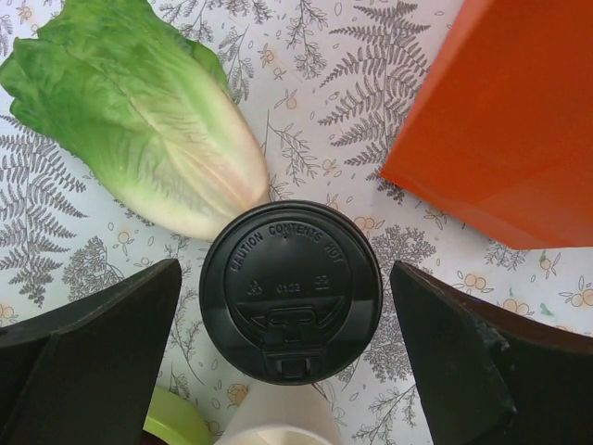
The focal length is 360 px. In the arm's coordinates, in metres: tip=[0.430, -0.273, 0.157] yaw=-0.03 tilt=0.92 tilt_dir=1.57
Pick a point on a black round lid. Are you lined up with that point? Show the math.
Black round lid: at (291, 287)
Where the gripper would land if lowered vertically: (287, 266)
Error right in the picture ≈ 0.002 m
Error up in the picture ≈ -0.010 m
Picture right, in the arm's axes = (cos(yaw), sin(yaw)) = (cos(-0.03), sin(-0.03)) = (1.000, -0.030)
Picture up, in the arm's axes = (-sin(yaw), cos(yaw)) = (0.030, 1.000)
Move = error right × picture right + error up × picture up = 0.002 × (1.000, -0.030) + (-0.010) × (0.030, 1.000) = (0.002, -0.010) m
New position = tip + move = (0.430, -0.273) + (0.002, -0.010) = (0.432, -0.283) m
Distance to move = √(0.002² + (-0.010)²) = 0.010 m
Lined up (within 0.02 m)? 0.010 < 0.02, so yes
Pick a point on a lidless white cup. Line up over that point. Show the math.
Lidless white cup: at (276, 414)
Where the gripper would land if lowered vertically: (287, 266)
Error right in the picture ≈ -0.007 m
Error up in the picture ≈ -0.078 m
Picture right, in the arm's axes = (cos(yaw), sin(yaw)) = (cos(-0.03), sin(-0.03)) = (1.000, -0.030)
Picture up, in the arm's axes = (-sin(yaw), cos(yaw)) = (0.030, 1.000)
Move = error right × picture right + error up × picture up = -0.007 × (1.000, -0.030) + (-0.078) × (0.030, 1.000) = (-0.009, -0.078) m
New position = tip + move = (0.430, -0.273) + (-0.009, -0.078) = (0.421, -0.351) m
Distance to move = √((-0.009)² + (-0.078)²) = 0.079 m
Already lined up (within 0.02 m)? 0.079 ≥ 0.02, so no
